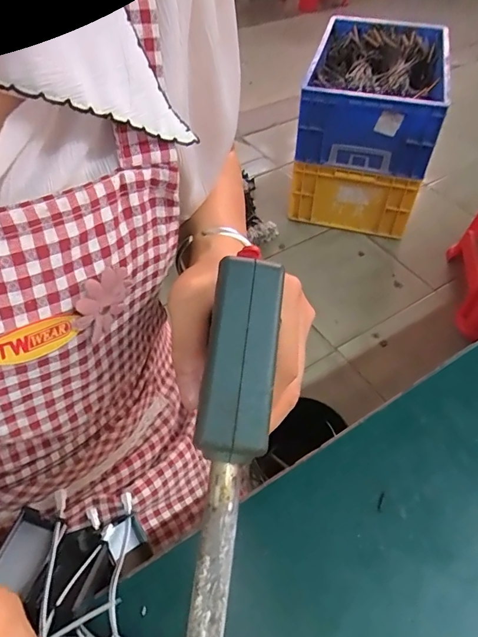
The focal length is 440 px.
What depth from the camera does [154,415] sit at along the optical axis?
38.3cm

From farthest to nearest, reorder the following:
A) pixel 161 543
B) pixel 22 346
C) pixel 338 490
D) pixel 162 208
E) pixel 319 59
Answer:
1. pixel 319 59
2. pixel 161 543
3. pixel 338 490
4. pixel 162 208
5. pixel 22 346

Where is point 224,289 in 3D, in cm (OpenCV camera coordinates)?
(-0.6, -1.2, 17.7)

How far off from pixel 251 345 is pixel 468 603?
209 mm

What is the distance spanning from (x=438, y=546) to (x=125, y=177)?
0.891ft

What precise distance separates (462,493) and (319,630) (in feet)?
0.397

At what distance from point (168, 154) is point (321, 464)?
0.698 feet

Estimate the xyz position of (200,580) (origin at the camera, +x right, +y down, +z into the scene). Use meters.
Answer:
(-0.013, 0.091, 0.154)

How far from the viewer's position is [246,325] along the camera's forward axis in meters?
0.172

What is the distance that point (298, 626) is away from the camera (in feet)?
0.794

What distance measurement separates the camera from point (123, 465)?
35.1 cm

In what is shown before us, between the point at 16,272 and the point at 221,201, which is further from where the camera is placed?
the point at 221,201

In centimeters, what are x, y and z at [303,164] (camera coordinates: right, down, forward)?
(19.4, -46.4, 133.2)

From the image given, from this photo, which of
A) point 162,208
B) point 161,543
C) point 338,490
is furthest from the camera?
point 161,543

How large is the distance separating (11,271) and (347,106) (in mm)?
1185

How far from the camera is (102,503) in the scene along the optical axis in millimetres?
330

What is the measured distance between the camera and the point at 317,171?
1.336 m

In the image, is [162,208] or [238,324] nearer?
[238,324]

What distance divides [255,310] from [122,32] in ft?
0.442

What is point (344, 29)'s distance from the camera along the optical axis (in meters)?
1.423

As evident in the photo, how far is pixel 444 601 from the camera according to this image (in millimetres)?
247

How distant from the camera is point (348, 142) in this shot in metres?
1.247

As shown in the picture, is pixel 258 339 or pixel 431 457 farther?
pixel 431 457
